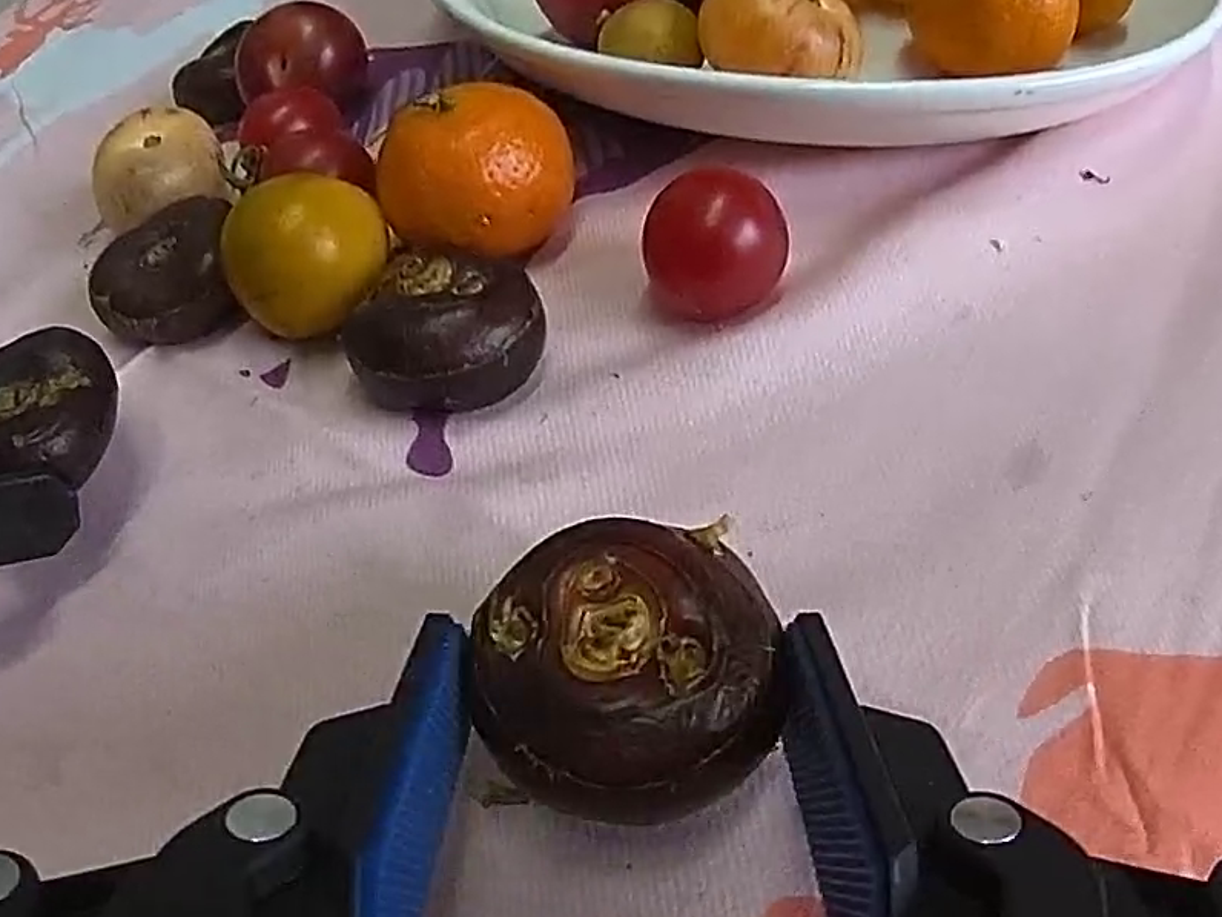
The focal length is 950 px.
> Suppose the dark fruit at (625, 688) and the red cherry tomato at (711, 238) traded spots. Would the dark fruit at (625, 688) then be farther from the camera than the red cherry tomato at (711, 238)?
yes
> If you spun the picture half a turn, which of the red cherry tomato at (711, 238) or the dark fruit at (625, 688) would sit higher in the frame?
the dark fruit
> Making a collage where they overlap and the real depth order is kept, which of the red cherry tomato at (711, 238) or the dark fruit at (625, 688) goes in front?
the dark fruit
